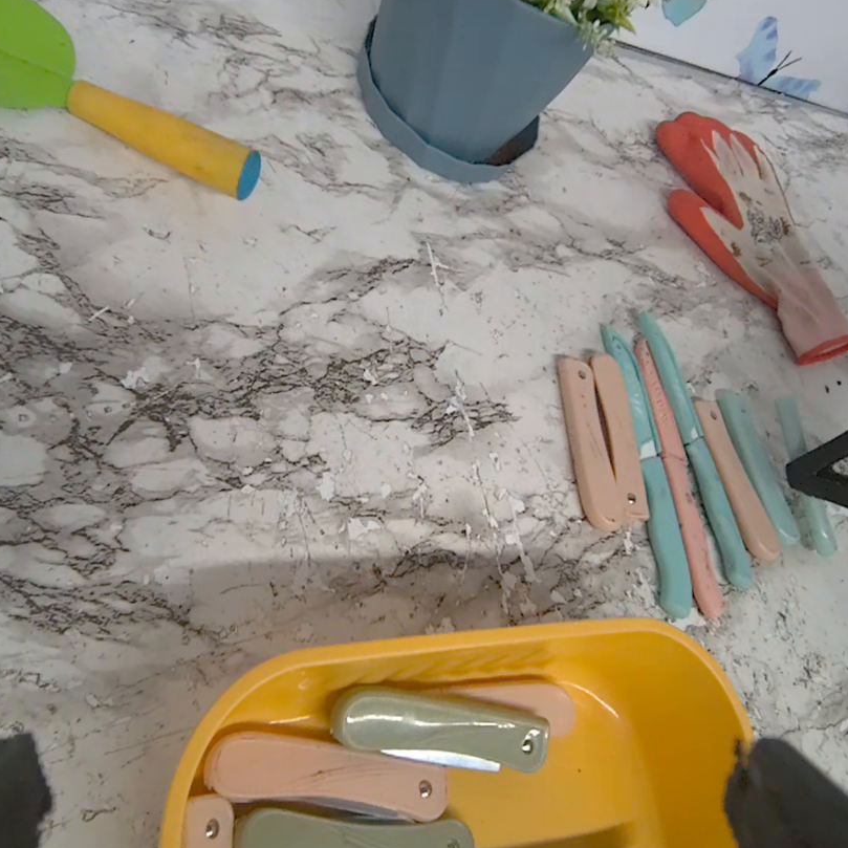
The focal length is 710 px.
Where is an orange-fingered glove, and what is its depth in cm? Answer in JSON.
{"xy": [731, 211], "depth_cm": 56.4}
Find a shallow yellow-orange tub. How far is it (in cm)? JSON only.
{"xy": [626, 791], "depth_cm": 33.6}
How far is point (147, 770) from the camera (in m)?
0.27
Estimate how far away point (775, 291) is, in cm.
54.7
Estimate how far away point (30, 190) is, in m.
0.34
